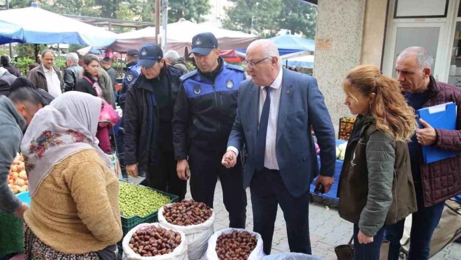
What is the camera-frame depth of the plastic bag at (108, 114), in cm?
421.1
